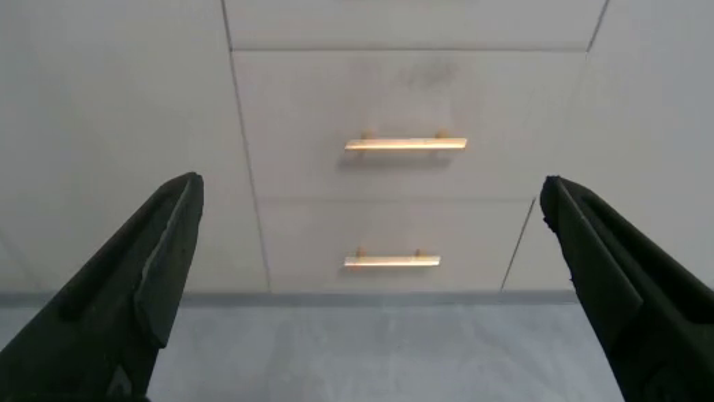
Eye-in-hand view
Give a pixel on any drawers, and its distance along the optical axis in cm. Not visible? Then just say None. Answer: <406, 126>, 58 centimeters
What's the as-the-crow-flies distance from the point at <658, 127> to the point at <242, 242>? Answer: around 62 centimeters
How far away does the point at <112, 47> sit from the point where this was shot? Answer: around 48 centimeters
